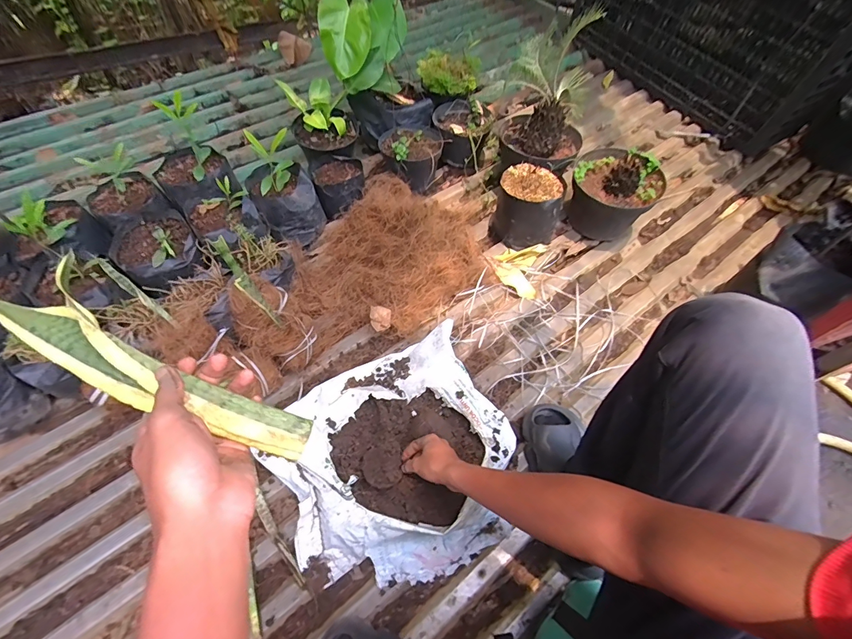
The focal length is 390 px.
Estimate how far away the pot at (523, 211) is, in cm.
97.9
